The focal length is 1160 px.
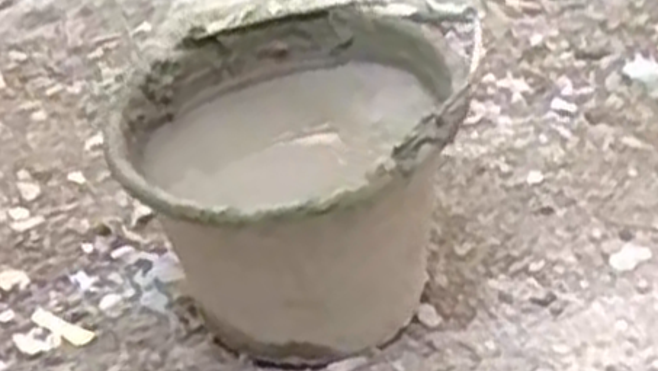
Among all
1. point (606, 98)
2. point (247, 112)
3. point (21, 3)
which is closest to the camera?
point (247, 112)

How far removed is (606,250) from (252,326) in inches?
14.61

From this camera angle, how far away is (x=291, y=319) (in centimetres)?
94.8

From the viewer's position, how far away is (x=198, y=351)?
1.046 meters

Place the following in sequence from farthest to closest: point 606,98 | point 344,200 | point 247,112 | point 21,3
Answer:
point 21,3 → point 606,98 → point 247,112 → point 344,200

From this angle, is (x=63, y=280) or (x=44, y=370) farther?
(x=63, y=280)

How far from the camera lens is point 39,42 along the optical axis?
161.4 centimetres

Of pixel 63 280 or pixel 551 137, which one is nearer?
pixel 63 280

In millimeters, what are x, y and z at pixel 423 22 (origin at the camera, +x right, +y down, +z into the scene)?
(87, -150, 1074)

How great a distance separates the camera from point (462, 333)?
101.8 centimetres

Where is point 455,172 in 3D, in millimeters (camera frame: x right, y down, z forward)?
(133, -14, 1233)

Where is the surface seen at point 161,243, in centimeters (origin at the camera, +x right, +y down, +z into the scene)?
(-17.1, 5.9, 118.8)

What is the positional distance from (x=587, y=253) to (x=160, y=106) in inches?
16.88

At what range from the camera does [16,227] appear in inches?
47.25

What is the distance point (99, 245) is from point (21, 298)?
4.16 inches

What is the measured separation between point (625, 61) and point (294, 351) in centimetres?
67.5

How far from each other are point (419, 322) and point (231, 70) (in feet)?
0.934

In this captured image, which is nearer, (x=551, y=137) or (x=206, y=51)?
(x=206, y=51)

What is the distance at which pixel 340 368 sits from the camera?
980mm

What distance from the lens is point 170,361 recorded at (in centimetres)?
103.2

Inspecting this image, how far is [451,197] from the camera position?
1195 mm

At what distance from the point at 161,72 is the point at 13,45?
0.685 metres

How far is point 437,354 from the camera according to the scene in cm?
99.8
